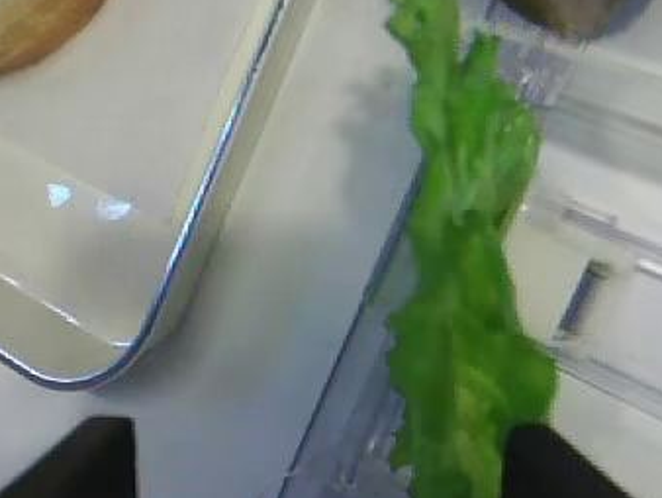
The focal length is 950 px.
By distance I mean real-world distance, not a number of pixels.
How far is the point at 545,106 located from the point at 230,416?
0.114 m

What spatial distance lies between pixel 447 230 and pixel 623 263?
0.311 feet

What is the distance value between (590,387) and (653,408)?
14 mm

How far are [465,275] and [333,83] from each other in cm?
12.7

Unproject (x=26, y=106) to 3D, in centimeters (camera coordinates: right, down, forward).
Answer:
(-9.1, -4.2, 28.7)

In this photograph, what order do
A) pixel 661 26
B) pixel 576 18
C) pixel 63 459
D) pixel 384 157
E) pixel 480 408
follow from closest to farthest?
pixel 63 459 → pixel 480 408 → pixel 576 18 → pixel 661 26 → pixel 384 157

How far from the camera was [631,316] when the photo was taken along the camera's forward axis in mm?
212

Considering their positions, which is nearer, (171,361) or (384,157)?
(384,157)

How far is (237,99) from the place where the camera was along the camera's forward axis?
0.236 metres

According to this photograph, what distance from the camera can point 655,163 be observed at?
21.3 centimetres

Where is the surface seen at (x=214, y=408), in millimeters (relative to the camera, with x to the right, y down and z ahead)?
(-31, 43, 256)

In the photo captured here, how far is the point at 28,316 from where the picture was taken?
0.276 metres

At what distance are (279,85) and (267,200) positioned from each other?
31mm

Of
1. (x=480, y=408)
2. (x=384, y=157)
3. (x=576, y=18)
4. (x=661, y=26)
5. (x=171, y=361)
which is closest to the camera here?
(x=480, y=408)

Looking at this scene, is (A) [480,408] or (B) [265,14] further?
(B) [265,14]

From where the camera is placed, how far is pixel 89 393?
0.899 ft

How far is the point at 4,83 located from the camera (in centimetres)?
29.1

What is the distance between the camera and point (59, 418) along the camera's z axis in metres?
0.278

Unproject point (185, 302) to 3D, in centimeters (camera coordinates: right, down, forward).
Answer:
(-3.9, 1.4, 25.6)

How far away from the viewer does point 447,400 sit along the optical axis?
0.465ft

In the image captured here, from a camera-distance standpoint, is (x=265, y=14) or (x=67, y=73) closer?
(x=265, y=14)

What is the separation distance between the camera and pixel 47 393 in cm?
28.1

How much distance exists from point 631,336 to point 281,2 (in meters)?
0.112
